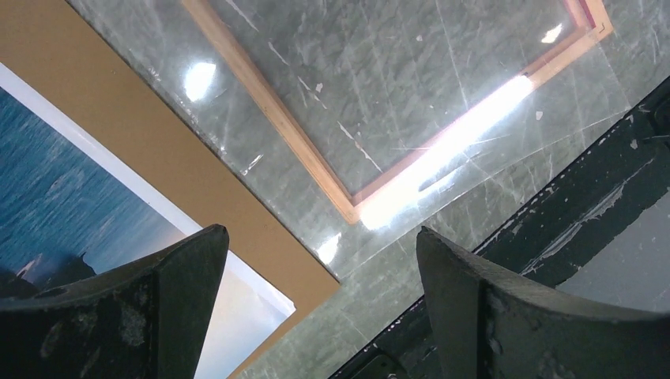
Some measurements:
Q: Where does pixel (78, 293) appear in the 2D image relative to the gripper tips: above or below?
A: Below
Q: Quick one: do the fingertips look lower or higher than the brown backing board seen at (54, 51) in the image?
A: Lower
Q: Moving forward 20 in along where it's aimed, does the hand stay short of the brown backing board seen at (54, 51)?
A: No
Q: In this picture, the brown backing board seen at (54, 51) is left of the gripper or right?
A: Left
